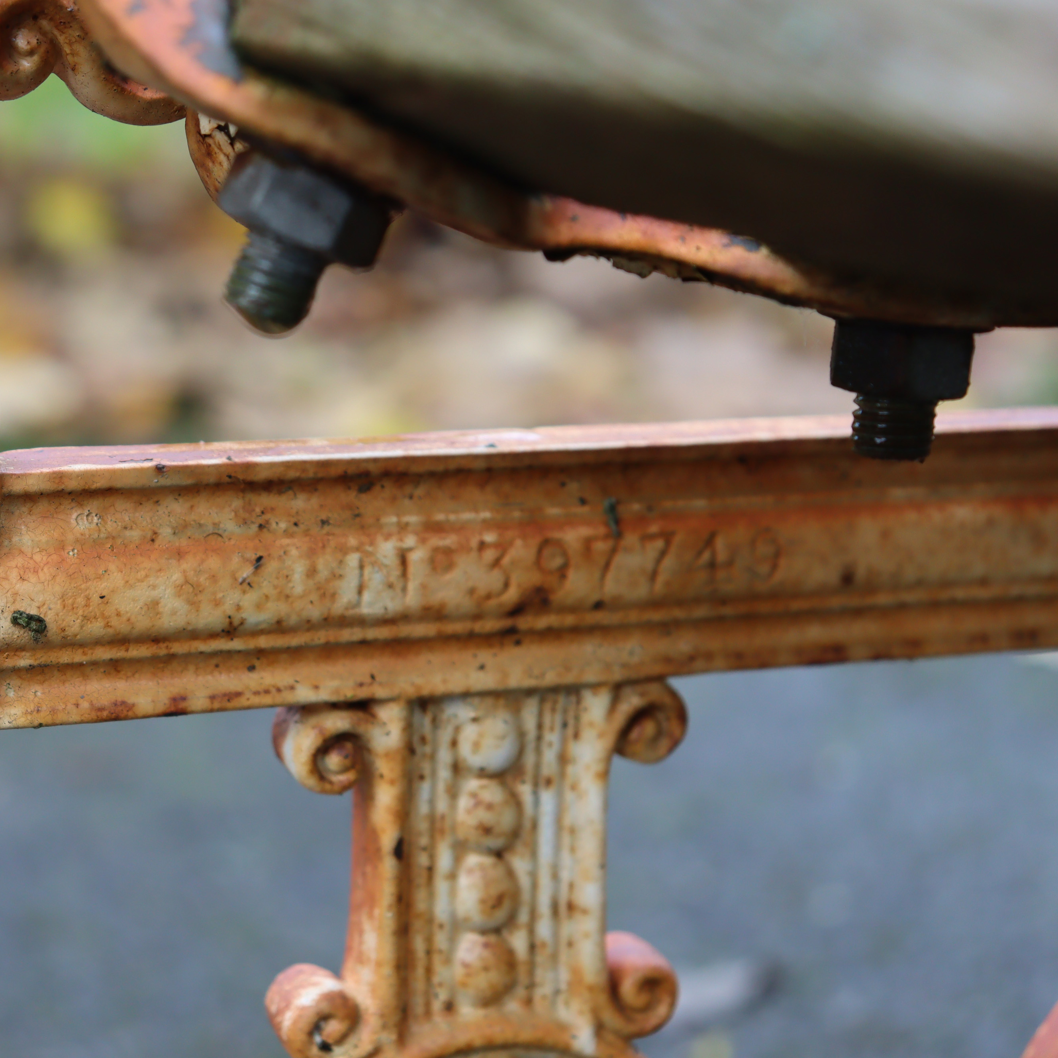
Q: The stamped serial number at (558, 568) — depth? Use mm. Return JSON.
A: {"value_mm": 287}
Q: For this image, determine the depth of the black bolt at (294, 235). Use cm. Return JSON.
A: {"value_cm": 21.7}
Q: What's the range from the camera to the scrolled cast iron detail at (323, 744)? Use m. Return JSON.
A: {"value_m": 0.284}
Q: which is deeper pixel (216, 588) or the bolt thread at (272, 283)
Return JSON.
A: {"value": "pixel (216, 588)"}
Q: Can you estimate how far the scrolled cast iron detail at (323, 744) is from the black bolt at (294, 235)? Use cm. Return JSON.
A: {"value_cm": 8.6}
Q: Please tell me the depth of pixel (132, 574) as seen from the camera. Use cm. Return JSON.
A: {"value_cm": 26.5}
